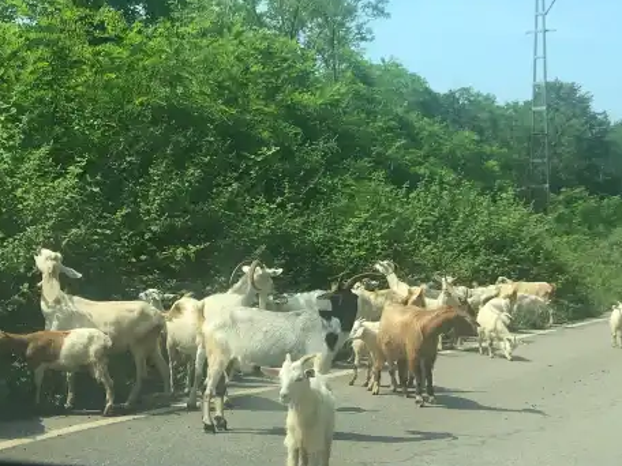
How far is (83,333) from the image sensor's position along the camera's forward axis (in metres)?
10.2

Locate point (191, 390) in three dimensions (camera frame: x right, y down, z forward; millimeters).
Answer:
(-1197, 1580, 10834)

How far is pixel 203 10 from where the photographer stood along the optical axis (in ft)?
85.5

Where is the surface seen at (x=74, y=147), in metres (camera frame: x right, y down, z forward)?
(-3.49, -1.26, 15.91)

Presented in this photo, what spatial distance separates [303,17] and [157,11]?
393 inches

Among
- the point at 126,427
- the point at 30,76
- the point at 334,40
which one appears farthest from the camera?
the point at 334,40

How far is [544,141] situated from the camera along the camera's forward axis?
3971 centimetres

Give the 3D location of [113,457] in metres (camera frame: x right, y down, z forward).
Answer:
(-1.49, 1.69, 8.15)

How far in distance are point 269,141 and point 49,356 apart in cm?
1156

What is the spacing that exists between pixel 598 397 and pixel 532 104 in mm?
29392

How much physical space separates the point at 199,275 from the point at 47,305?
4.54m

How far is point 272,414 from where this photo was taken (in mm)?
10476

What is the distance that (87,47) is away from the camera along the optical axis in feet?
57.1

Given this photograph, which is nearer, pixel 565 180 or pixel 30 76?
pixel 30 76

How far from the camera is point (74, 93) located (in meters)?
16.6

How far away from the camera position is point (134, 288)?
14.0 metres

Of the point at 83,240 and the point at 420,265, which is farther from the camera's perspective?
the point at 420,265

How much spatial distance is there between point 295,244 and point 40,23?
18.0ft

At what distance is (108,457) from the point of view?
8116mm

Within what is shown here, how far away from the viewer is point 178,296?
14.1 metres

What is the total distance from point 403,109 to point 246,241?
20.9 meters

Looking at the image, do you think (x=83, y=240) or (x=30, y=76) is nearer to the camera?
(x=83, y=240)

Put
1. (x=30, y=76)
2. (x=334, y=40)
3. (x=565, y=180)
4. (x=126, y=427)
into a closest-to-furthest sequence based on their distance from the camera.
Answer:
1. (x=126, y=427)
2. (x=30, y=76)
3. (x=334, y=40)
4. (x=565, y=180)
